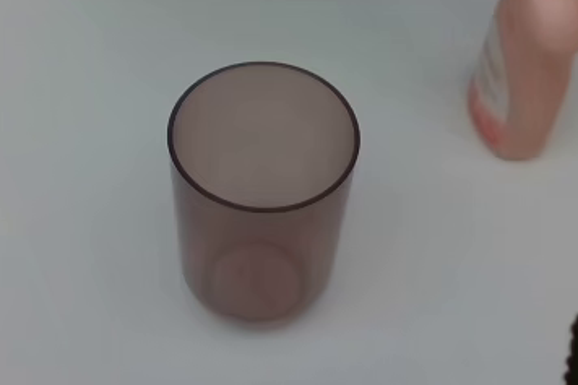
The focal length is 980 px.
<question>Would a gripper moving from the mauve cup at pixel (263, 137) to the pink bottle at pixel (543, 20) need to go rightward in the frame?
Options: yes | no</question>
<answer>yes</answer>
<question>If the pink bottle at pixel (543, 20) shifted slightly left in the frame, would the horizontal distance between the pink bottle at pixel (543, 20) and the mauve cup at pixel (263, 137) shrink?
Options: no | yes</question>
<answer>yes</answer>
